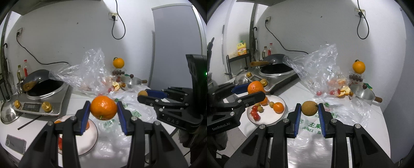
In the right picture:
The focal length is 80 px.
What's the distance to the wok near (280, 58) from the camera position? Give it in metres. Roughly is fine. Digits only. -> 0.55
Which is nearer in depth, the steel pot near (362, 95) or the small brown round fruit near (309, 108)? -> small brown round fruit
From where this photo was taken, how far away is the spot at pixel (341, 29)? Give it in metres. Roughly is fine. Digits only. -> 0.49
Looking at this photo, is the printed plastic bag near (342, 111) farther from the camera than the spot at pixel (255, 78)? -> No.
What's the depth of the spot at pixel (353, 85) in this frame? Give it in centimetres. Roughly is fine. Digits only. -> 43
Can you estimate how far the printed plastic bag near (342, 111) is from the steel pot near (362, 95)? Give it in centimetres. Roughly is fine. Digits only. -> 17
